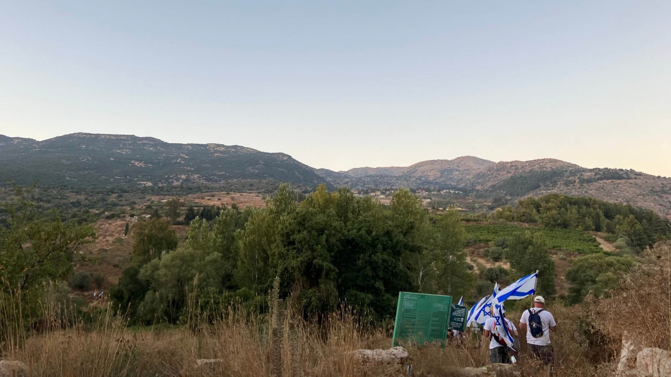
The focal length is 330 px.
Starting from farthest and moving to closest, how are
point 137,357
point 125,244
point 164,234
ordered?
point 125,244 > point 164,234 > point 137,357

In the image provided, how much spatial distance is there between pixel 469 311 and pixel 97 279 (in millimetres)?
33273

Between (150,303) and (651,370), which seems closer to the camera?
(651,370)

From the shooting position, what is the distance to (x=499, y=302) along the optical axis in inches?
299

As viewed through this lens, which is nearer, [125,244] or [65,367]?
[65,367]

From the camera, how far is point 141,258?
28.9 metres

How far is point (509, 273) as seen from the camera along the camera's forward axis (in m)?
37.3

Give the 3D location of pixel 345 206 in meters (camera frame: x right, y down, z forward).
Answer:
(0.75, 1.31, 24.17)

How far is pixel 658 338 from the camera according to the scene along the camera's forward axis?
4352 mm

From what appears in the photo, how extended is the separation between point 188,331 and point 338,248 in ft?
41.3

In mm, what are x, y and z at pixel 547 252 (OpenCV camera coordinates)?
(21970, 6590, 33938)

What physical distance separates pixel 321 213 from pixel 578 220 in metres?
81.0

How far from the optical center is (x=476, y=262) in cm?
4684

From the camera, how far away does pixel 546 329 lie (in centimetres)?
604

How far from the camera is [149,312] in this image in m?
19.9

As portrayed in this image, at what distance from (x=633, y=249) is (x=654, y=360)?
69.4 metres

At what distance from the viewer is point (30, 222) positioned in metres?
10.4

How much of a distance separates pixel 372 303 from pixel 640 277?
1152 centimetres

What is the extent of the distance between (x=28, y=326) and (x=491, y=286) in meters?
36.3

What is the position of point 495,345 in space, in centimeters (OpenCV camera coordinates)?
(301, 296, 616)

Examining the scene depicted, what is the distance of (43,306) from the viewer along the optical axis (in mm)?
4027

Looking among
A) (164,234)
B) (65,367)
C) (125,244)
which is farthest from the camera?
(125,244)

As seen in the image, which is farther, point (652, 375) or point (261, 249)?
point (261, 249)
